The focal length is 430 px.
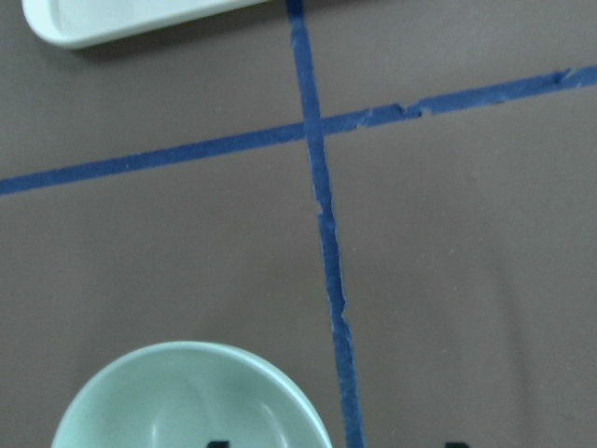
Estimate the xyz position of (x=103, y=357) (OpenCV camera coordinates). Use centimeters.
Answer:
(-11.7, 8.0, 25.6)

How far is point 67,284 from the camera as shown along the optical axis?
263 mm

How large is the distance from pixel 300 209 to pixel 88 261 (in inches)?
5.28

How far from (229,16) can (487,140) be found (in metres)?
0.164

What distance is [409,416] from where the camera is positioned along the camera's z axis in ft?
0.733

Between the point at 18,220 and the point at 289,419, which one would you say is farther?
the point at 18,220

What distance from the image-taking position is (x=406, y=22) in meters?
0.238

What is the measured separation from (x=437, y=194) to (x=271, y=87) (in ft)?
0.366

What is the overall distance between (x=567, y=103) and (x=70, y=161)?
28.5cm

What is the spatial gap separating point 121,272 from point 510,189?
0.223m

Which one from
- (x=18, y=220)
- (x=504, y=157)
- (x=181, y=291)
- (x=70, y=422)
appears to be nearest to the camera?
(x=70, y=422)

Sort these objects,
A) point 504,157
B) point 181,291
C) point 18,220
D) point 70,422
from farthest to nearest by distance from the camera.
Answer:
point 18,220 → point 181,291 → point 504,157 → point 70,422

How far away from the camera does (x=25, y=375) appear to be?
10.37 inches

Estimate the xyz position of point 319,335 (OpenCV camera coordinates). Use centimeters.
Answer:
(1.1, 6.1, 23.4)

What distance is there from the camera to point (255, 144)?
24.9 cm

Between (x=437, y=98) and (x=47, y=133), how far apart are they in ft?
0.782

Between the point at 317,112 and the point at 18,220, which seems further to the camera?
the point at 18,220

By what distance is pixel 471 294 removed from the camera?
222 millimetres

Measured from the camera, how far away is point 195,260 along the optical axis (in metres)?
0.250

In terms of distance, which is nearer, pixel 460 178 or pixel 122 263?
pixel 460 178

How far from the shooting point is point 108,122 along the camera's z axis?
0.266m

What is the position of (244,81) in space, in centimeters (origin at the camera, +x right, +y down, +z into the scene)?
(-3.2, -8.2, 25.2)

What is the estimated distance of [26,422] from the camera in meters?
0.261
